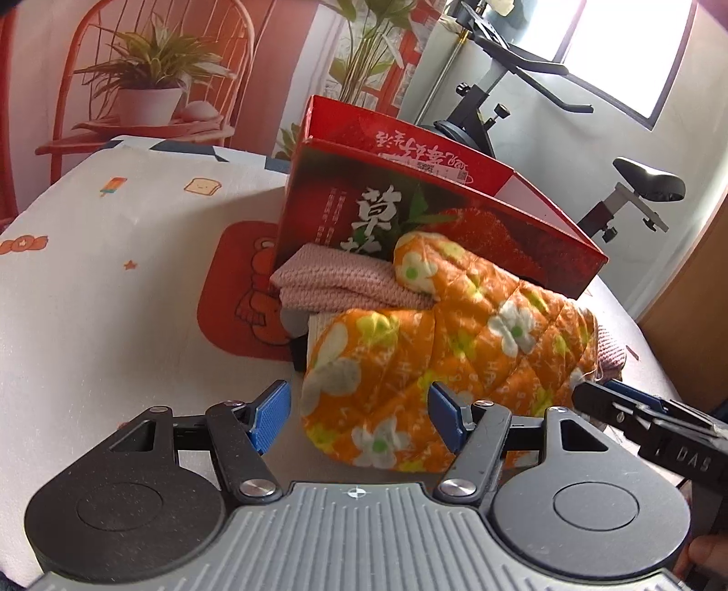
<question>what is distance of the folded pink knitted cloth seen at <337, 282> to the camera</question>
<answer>The depth is 198 mm.</answer>
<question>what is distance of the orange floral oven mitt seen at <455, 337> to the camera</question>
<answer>The depth is 185 mm.</answer>
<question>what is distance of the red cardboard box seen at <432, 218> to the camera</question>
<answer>The depth is 233 mm.</answer>
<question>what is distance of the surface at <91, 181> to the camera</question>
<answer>The depth is 301 mm.</answer>
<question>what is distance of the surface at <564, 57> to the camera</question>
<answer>The depth is 958 mm.</answer>
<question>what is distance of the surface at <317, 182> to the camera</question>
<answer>The depth is 208 mm.</answer>
